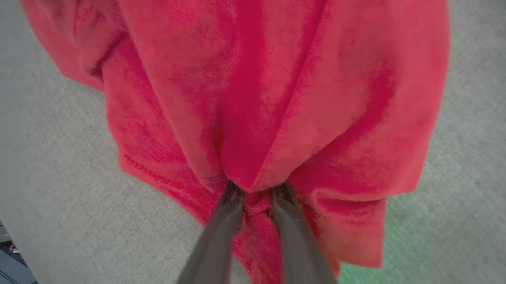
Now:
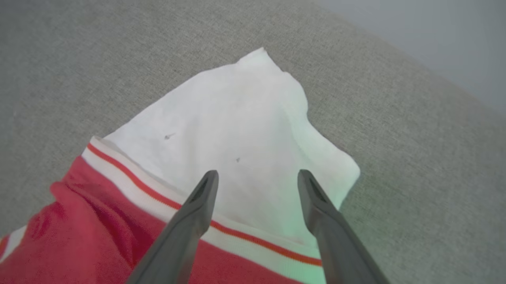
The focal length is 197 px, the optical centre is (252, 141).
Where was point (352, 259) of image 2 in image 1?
on the gripper
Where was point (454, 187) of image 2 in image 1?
out of view
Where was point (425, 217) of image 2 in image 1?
out of view
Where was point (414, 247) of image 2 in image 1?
out of view
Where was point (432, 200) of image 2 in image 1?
out of view
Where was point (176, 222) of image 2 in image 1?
on the gripper
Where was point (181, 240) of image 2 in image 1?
on the gripper
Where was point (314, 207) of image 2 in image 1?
on the gripper
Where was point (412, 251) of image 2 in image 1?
out of view
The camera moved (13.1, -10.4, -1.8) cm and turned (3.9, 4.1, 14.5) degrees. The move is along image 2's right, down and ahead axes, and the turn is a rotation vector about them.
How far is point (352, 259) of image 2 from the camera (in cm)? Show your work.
Match in image 1: it moves with the camera, so can't triangulate
Depth ≈ 5.8 cm
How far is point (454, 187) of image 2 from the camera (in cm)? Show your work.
Match in image 1: out of view, so can't triangulate
Depth ≈ 14.9 cm
